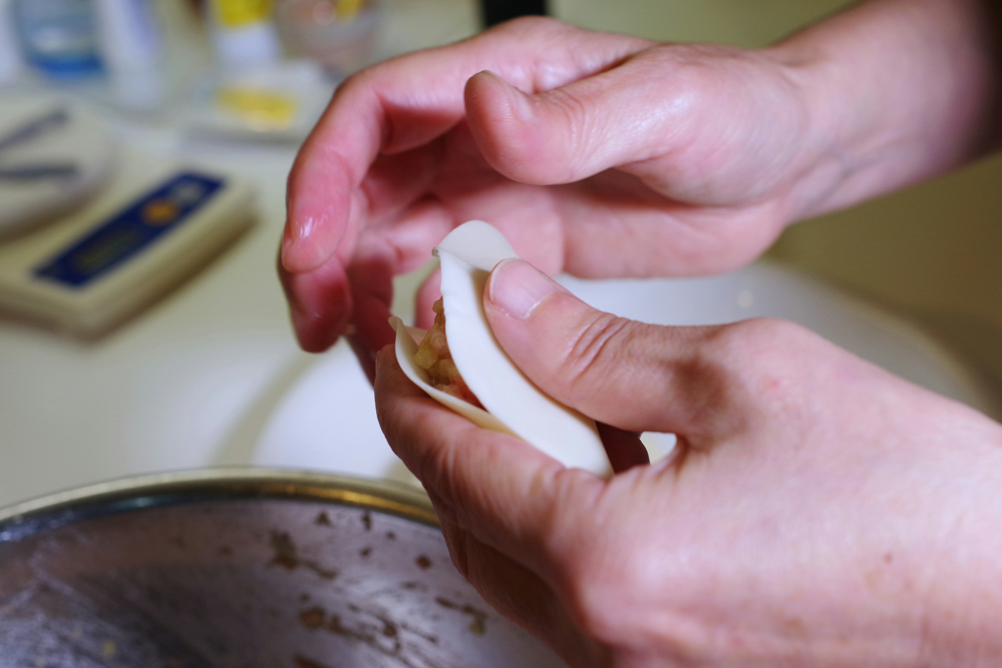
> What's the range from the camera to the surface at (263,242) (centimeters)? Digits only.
56.7
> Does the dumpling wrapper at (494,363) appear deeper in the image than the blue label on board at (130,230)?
no
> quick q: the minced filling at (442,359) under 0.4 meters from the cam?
yes
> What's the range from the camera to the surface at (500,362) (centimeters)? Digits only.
29.0
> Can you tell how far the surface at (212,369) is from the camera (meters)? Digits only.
0.486
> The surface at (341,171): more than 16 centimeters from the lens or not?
yes
